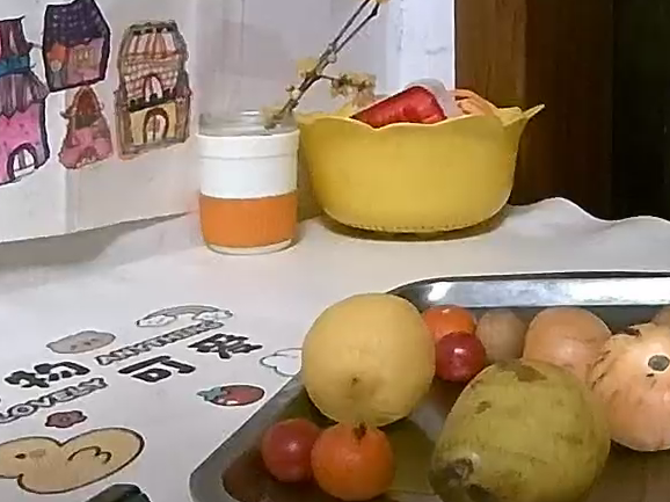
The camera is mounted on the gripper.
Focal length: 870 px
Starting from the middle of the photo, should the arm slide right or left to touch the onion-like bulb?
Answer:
Right.
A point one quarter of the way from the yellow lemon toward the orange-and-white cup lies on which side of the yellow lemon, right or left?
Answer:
Left.
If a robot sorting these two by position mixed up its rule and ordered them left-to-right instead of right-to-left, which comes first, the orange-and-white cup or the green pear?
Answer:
The orange-and-white cup.
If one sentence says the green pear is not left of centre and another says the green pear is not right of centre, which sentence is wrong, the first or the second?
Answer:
The second.
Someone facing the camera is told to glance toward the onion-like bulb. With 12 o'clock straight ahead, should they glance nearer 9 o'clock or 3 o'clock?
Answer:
9 o'clock.
